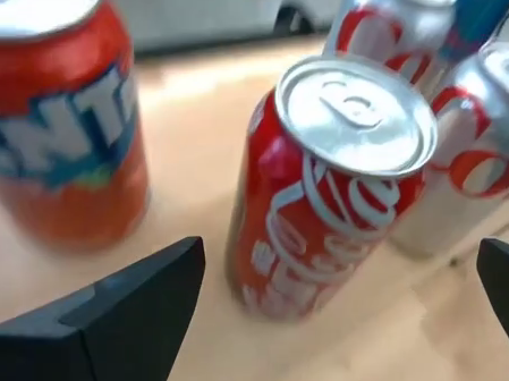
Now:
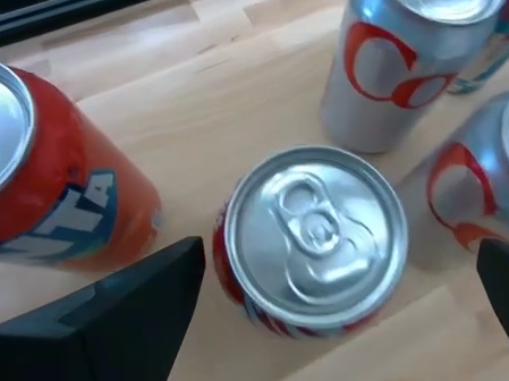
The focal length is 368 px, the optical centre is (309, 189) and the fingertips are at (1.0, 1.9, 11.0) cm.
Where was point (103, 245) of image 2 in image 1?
[107, 179]
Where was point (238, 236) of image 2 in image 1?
[286, 105]
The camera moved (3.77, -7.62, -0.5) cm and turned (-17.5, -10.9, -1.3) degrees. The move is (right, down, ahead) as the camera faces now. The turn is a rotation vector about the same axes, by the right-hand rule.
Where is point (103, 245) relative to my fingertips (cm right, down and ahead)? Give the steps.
Same point in image 1: (107, 179)
Lens distortion: small
Corrected for the turn = (107, 179) rotated by (17.5, 10.9, 1.3) degrees = (184, 64)
Shift in y = 64 - 245 = -181 px
Pixels from centre = 64 - 189 = -125 px
Depth = (focal length * move down - pixels from centre * move ahead) / shift = (368 * (-7.62) - (-125) * (-0.5)) / (-181) = (-2804.16 - 62.5) / (-181) = -2866.66 / (-181) = 15.8 cm
Right of the camera = (x - centre x) * depth / focal length = (103 - 309) * 15.8 / 368 = -8.8 cm
Down from the camera = (y - centre y) * depth / focal length = (245 - 189) * 15.8 / 368 = 2.4 cm
Offset = (right, down, depth) - fingertips = (-8.8, 2.4, 15.8) - (1.0, 1.9, 11.0) = (-9.8, 0.5, 4.8) cm
If I closed now, would that point be between the fingertips? no
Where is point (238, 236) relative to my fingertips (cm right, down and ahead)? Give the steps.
Same point in image 1: (286, 105)
Lens distortion: small
Corrected for the turn = (286, 105) rotated by (17.5, 10.9, 1.3) degrees = (362, -28)
Shift in y = -28 - 236 = -264 px
Pixels from centre = -28 - 189 = -217 px
Depth = (focal length * move down - pixels from centre * move ahead) / shift = (368 * (-7.62) - (-217) * (-0.5)) / (-264) = (-2804.16 - 108.5) / (-264) = -2912.66 / (-264) = 11.0 cm
Right of the camera = (x - centre x) * depth / focal length = (238 - 309) * 11.0 / 368 = -2.1 cm
Down from the camera = (y - centre y) * depth / focal length = (236 - 189) * 11.0 / 368 = 1.4 cm
Offset = (right, down, depth) - fingertips = (-2.1, 1.4, 11.0) - (1.0, 1.9, 11.0) = (-3.1, -0.5, 0.0) cm
If I closed now, would that point be between the fingertips? maybe
